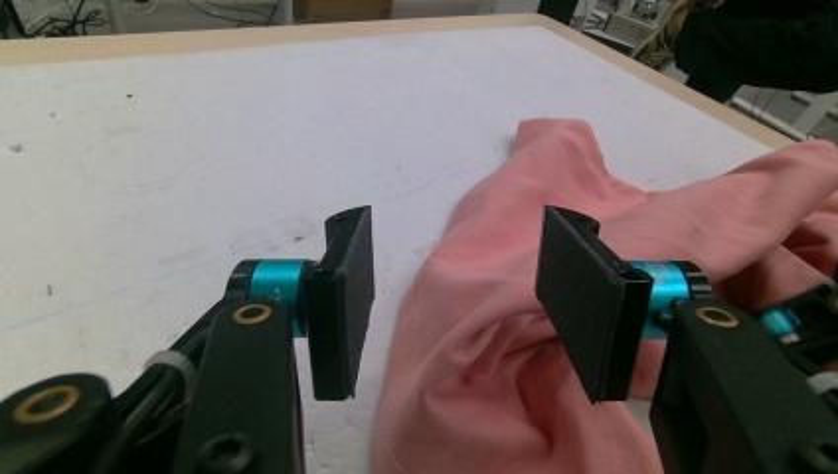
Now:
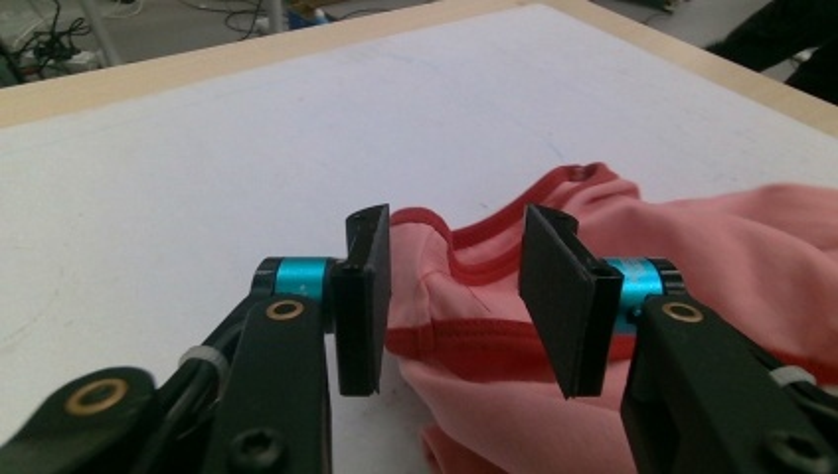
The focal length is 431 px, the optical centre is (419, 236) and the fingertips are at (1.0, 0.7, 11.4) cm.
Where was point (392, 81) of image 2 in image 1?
[422, 64]
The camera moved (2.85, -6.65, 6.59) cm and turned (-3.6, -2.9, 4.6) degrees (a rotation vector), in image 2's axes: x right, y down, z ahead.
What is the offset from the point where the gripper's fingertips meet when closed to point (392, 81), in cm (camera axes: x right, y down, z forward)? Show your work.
In image 1: (422, 64)
Lens distortion: small
Without the rotation = (422, 64) rotated by (3.6, 2.9, -4.6) degrees = (429, 31)
Shift in y = 31 - 81 = -50 px
Pixels from centre = 31 - 236 = -205 px
Depth = (focal length · move down - pixels from centre · move ahead) / shift = (431 · (-6.65) - (-205) · 6.59) / (-50) = (-2866.15 - (-1350.95)) / (-50) = -1515.2 / (-50) = 30.3 cm
Right of the camera = (x - centre x) · depth / focal length = (392 - 419) · 30.3 / 431 = -1.9 cm
Down from the camera = (y - centre y) · depth / focal length = (81 - 236) · 30.3 / 431 = -10.9 cm
Offset = (right, down, depth) - fingertips = (-1.9, -10.9, 30.3) - (1.0, 0.7, 11.4) = (-2.9, -11.6, 18.9) cm
Would the fingertips close on that exact spot? no
